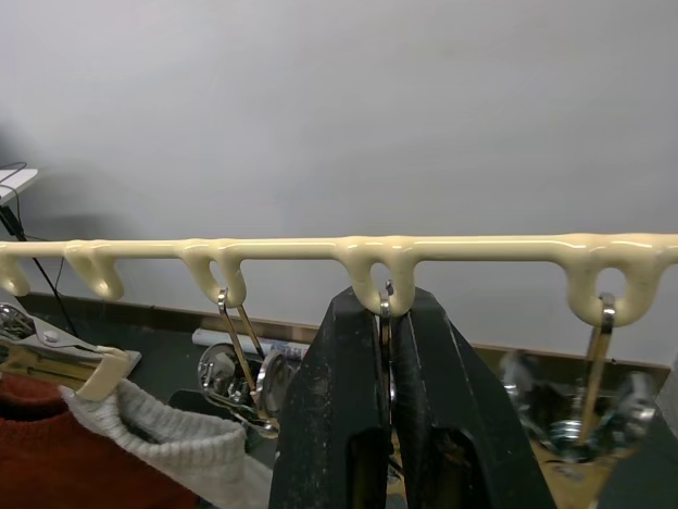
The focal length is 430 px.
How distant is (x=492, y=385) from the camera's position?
0.221 ft

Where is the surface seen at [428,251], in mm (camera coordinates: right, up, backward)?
(16, 0, -79)

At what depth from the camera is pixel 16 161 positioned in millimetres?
979

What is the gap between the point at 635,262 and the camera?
2.93 inches

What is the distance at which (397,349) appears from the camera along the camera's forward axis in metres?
0.082

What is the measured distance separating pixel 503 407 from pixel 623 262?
3.5 centimetres

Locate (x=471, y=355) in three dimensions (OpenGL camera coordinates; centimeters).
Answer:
(2.2, -1.7, -7.2)

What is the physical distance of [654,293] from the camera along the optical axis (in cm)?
7.7

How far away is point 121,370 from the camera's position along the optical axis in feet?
0.541

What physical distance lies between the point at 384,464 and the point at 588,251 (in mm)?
50

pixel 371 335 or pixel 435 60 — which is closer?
pixel 371 335

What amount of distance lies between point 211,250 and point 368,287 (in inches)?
1.51

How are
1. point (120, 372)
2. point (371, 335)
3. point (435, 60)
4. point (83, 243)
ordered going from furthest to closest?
1. point (435, 60)
2. point (120, 372)
3. point (83, 243)
4. point (371, 335)

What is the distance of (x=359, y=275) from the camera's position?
0.275 ft

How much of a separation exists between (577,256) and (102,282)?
0.114 metres

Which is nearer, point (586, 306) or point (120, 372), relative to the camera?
point (586, 306)

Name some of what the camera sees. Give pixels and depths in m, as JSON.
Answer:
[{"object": "metal clip", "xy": [385, 309], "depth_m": 0.085}]

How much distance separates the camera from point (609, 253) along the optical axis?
7.4 centimetres
